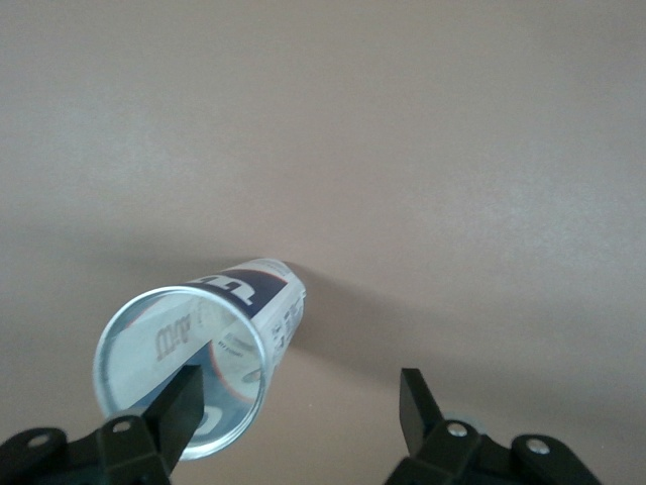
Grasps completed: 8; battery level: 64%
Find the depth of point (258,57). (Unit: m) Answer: 0.363
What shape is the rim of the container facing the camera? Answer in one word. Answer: Round
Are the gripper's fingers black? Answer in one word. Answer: Yes
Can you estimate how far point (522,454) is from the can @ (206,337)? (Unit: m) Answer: 0.217
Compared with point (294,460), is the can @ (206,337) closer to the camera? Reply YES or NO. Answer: YES
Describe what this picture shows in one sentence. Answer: A clear container with a blue and white label lies on a plain beige surface, with two black gripper fingers at the bottom of the view.
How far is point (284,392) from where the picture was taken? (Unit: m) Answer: 0.376
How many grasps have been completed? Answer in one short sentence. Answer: 8 grasps have been completed.
